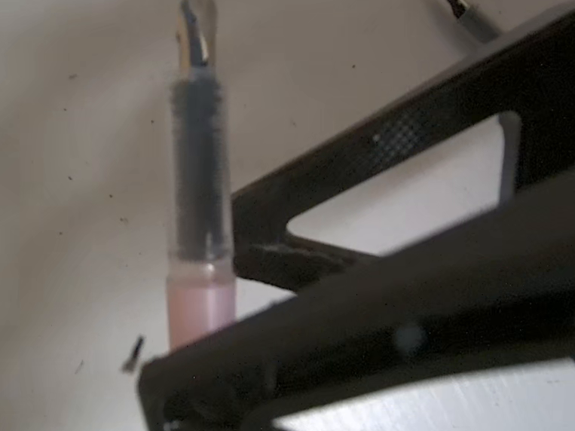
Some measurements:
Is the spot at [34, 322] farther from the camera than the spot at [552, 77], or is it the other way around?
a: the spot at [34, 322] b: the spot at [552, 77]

a: the spot at [34, 322]

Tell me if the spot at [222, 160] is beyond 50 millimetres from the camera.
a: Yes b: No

a: Yes

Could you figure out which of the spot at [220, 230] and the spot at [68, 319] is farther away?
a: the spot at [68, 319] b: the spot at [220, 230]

a: the spot at [68, 319]

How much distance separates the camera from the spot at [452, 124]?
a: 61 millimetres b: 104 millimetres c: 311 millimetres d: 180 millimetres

b: 104 millimetres

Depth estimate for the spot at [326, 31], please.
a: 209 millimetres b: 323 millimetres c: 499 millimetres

a: 209 millimetres

